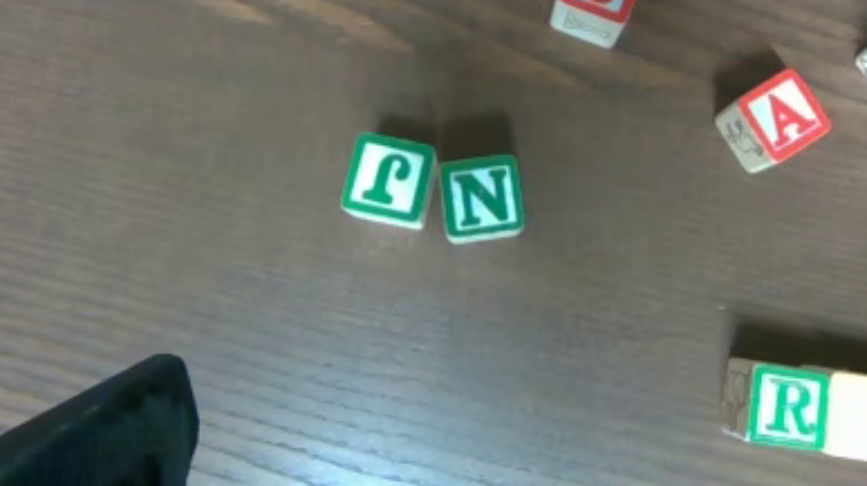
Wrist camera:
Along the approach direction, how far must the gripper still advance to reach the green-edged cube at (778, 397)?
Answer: 129mm
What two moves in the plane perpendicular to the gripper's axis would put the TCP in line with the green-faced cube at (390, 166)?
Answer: Left by 56mm, down by 56mm
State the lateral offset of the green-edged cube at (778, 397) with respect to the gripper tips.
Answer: Right by 88mm
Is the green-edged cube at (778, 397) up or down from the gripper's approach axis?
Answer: Down
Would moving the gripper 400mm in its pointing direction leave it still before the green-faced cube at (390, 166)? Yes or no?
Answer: No
